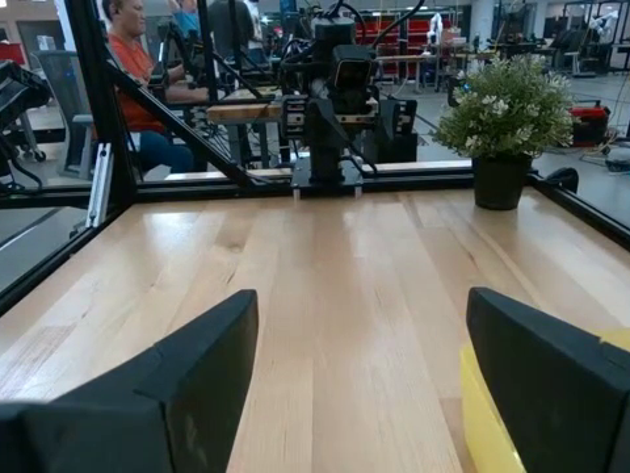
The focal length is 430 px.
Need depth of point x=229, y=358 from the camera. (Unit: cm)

8.3

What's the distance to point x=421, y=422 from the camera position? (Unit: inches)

11.5

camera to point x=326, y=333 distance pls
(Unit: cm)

38.9

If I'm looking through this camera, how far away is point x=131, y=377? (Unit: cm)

6.3

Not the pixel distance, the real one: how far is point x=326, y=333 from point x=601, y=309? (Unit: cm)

26.6

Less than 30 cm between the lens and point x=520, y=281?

no

